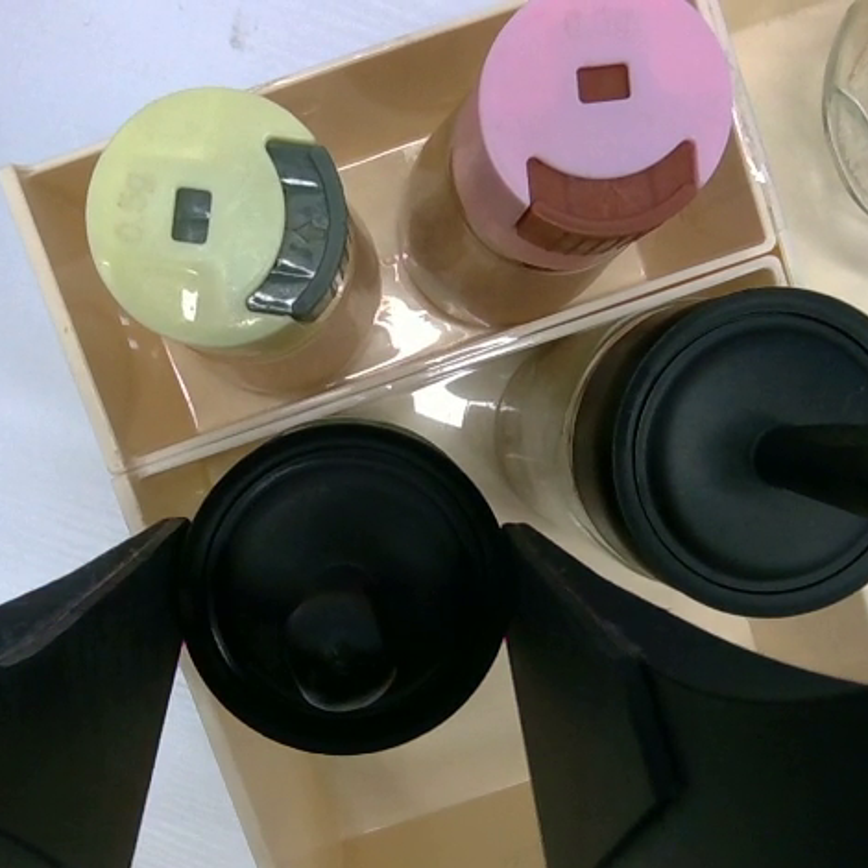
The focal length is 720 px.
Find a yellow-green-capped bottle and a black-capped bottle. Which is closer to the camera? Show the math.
Yellow-green-capped bottle: at (205, 215), depth ~ 12.6 cm
Black-capped bottle: at (342, 636), depth ~ 10.5 cm
Compare the depths: 10.5 < 12.6
Closer: black-capped bottle
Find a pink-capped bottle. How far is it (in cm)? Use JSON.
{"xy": [602, 104], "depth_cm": 12.7}
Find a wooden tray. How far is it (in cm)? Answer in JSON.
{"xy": [67, 277], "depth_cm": 16.7}
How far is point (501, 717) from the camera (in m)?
0.245
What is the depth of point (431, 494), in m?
0.129
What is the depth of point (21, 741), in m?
0.076
